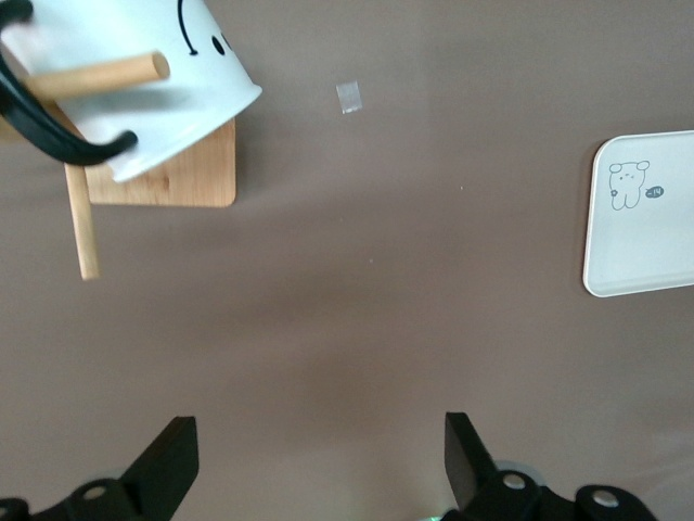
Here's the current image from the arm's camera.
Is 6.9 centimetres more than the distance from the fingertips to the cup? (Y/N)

N

